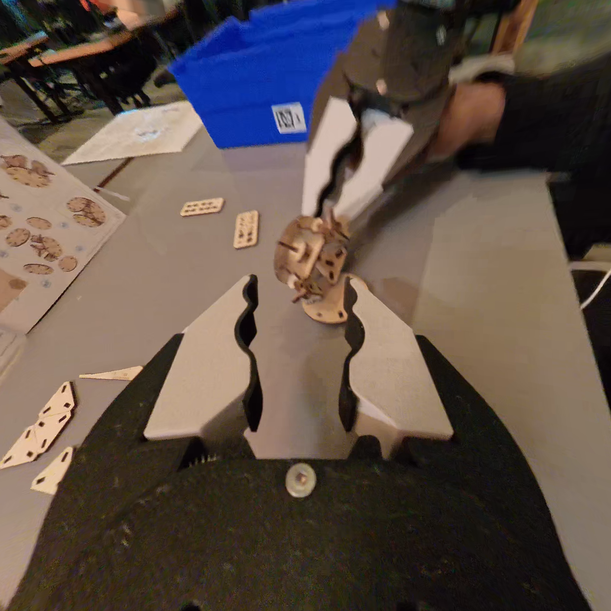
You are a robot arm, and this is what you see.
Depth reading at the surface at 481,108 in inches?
About 8 in.

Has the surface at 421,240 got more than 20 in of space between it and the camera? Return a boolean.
False

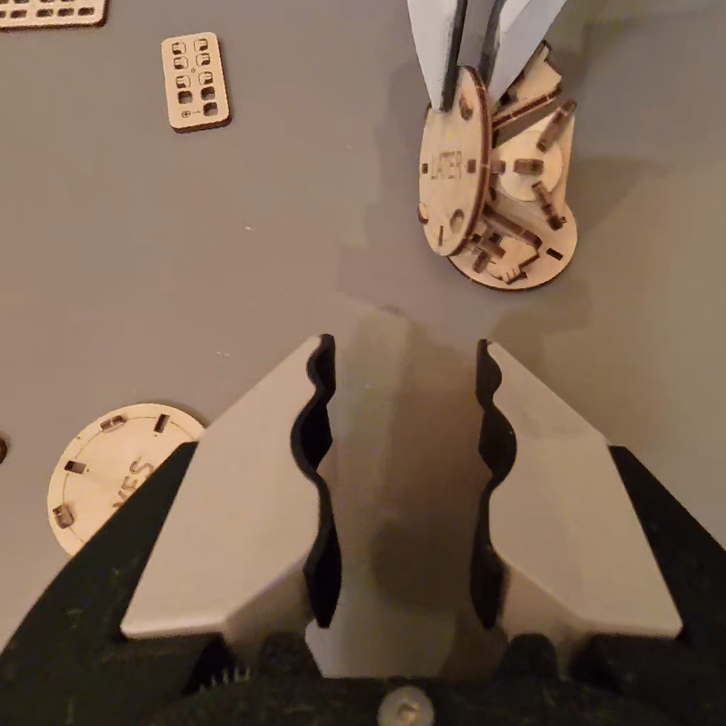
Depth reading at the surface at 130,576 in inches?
About 3 in.

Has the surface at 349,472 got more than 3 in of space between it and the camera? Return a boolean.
True

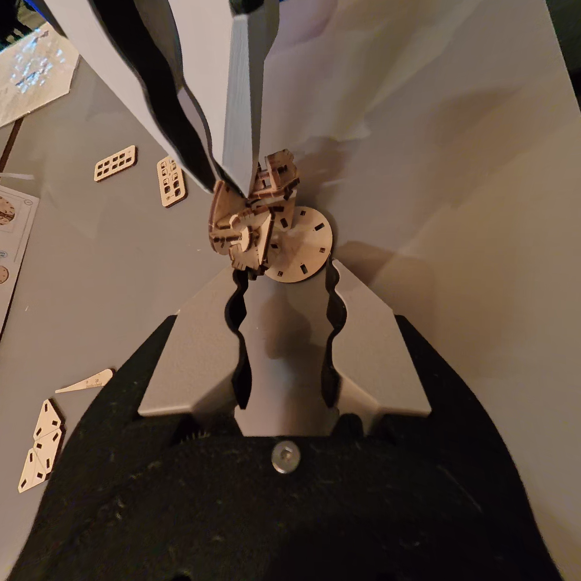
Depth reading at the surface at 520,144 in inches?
About 5 in.

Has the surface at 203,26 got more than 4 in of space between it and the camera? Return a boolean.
False

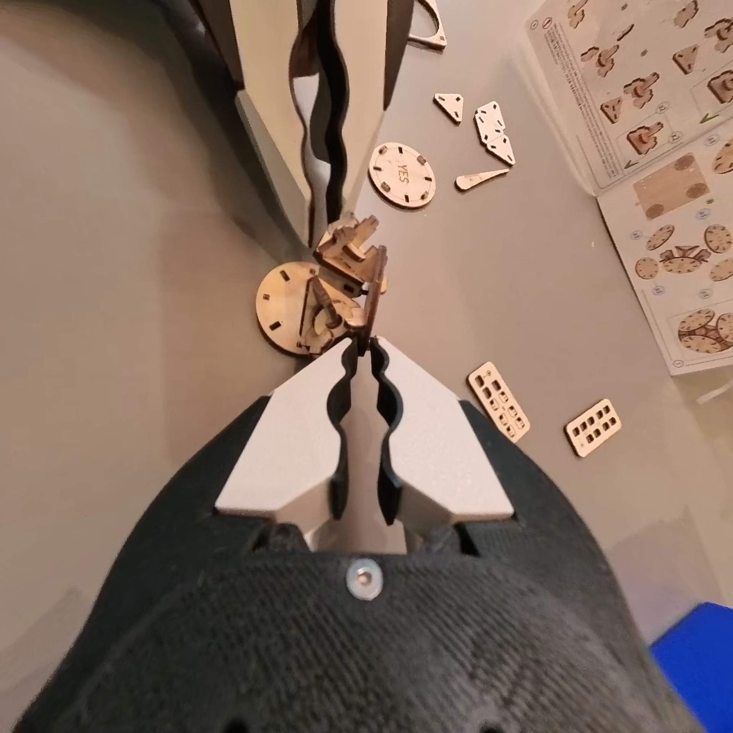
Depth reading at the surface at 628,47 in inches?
About 10 in.

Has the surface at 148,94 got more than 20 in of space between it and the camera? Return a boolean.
False

